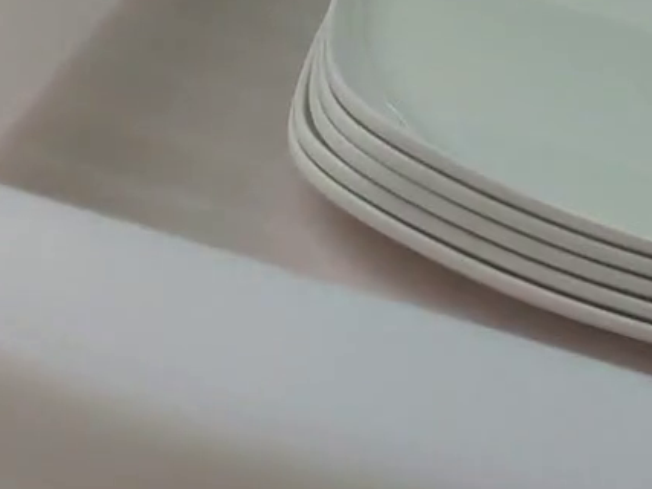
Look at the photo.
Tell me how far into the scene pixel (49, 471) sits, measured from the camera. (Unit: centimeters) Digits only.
15.3
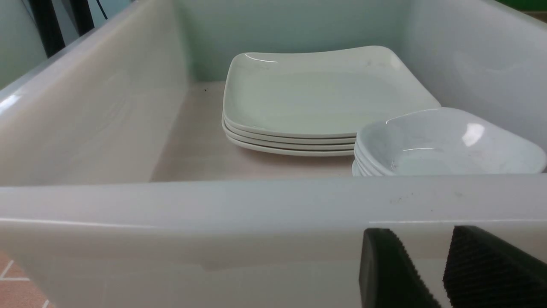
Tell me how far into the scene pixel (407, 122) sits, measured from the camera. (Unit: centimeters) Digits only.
35.4
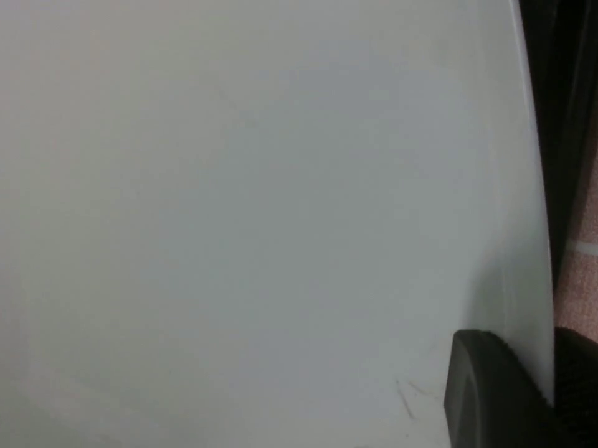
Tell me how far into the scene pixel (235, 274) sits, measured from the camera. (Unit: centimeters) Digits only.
18.3
